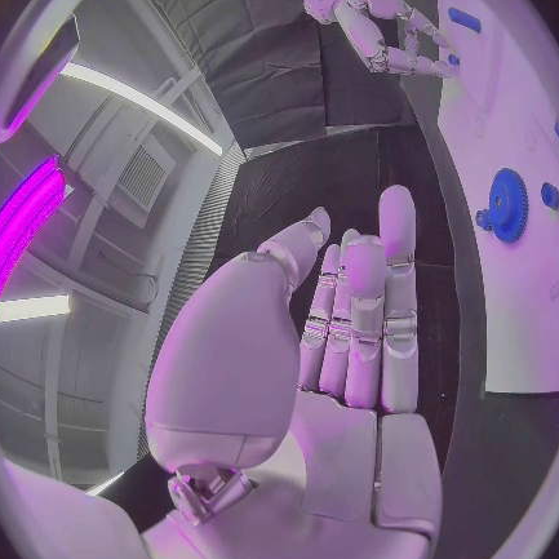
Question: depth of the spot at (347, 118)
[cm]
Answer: 92.0 cm.

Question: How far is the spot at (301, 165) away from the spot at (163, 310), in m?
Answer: 1.643 m.

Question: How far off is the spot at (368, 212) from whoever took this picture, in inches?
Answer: 31.9 in.

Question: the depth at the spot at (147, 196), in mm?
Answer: 1618 mm.

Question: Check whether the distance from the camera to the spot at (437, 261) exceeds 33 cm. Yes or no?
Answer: Yes.

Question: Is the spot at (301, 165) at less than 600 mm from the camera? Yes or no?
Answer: No.

